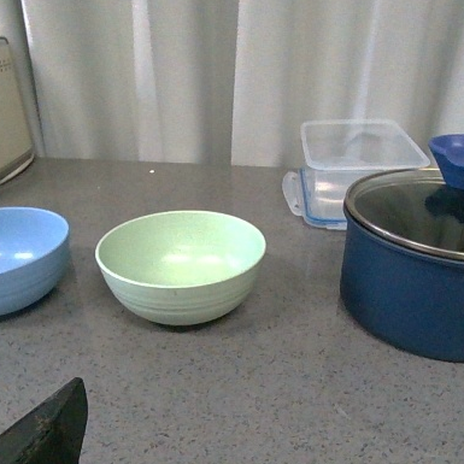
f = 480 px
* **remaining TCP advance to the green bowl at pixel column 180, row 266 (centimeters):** 31
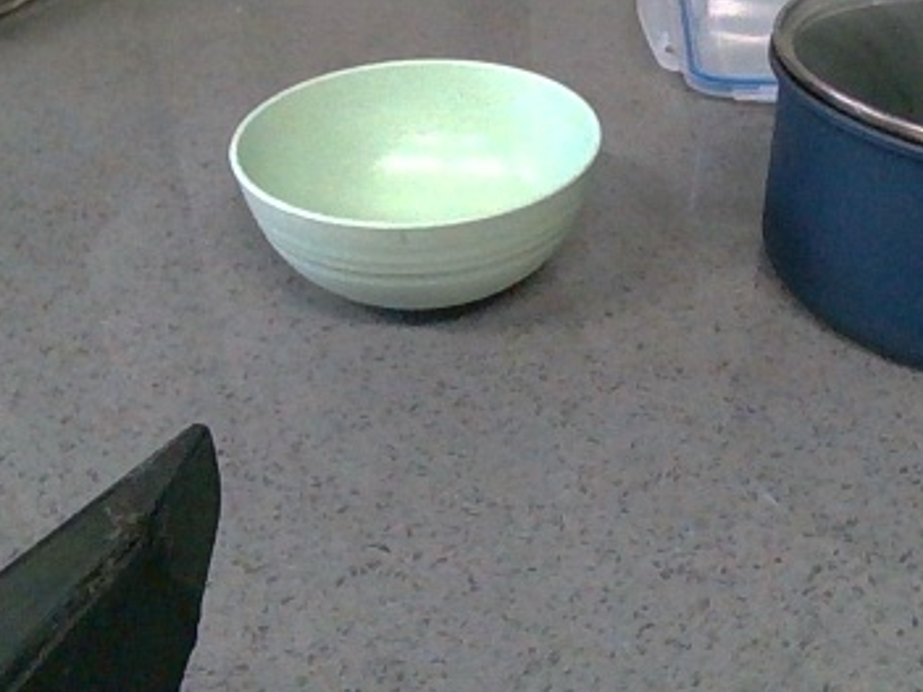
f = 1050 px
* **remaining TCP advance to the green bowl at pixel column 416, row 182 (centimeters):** 31
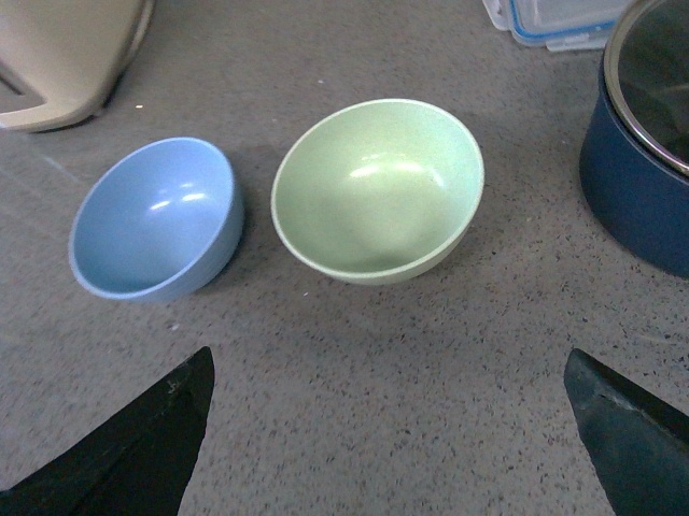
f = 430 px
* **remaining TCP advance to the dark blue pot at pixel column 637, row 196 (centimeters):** 13
